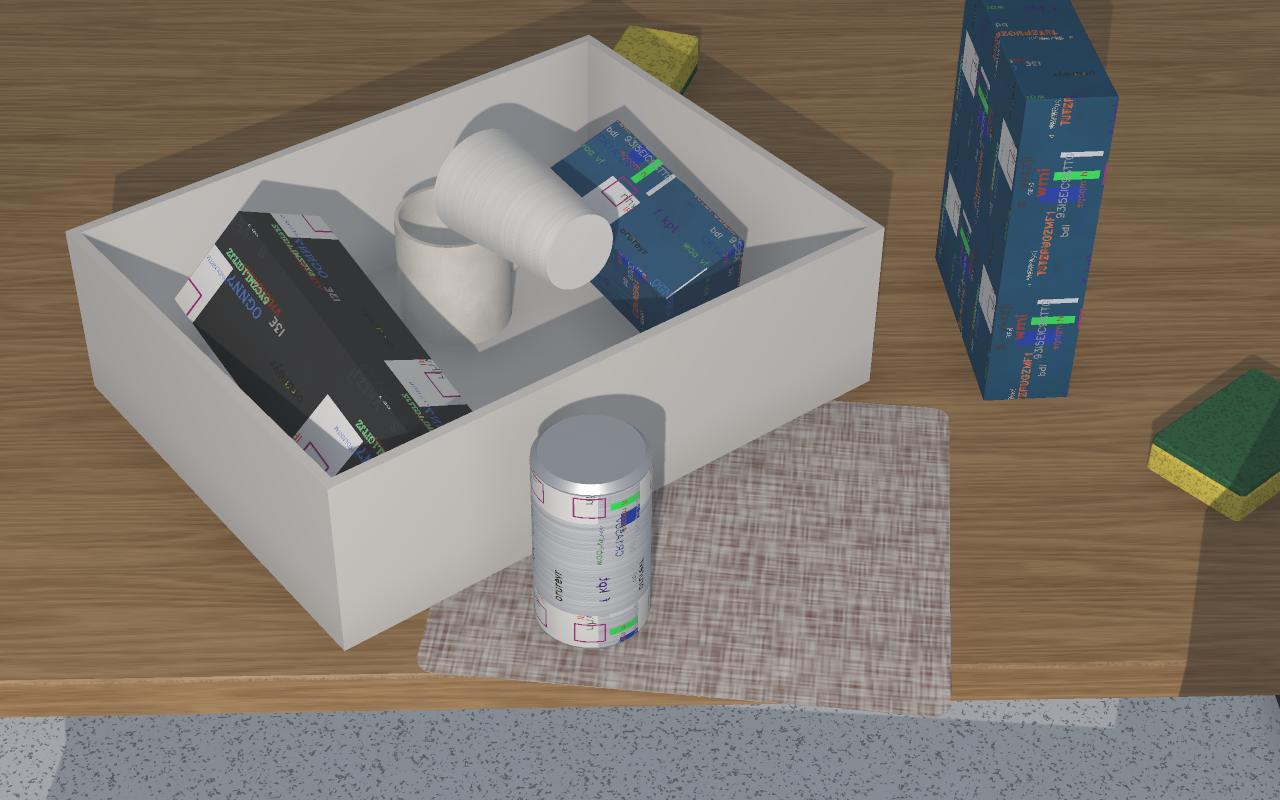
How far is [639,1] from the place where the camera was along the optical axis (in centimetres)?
179.1

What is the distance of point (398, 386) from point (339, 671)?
0.535ft

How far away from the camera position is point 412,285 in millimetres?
1397

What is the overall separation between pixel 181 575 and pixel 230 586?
0.031 metres

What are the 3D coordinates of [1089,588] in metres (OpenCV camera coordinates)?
(0.261, 0.109, 1.248)

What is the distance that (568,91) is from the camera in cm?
151.0

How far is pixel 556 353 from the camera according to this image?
1412mm

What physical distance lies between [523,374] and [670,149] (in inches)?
7.70

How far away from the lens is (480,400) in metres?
1.372

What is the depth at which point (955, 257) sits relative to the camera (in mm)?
1442

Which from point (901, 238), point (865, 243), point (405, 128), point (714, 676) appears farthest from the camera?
point (901, 238)

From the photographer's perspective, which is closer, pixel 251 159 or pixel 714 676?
pixel 714 676

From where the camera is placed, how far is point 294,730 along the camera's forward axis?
2.170 meters

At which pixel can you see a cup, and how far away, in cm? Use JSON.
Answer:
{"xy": [521, 210], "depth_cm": 129.7}

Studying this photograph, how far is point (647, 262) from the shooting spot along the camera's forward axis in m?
1.360

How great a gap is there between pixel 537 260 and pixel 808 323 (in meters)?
0.172

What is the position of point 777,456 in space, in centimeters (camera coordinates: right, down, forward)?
(8.5, 3.5, 133.7)

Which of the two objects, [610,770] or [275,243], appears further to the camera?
[610,770]
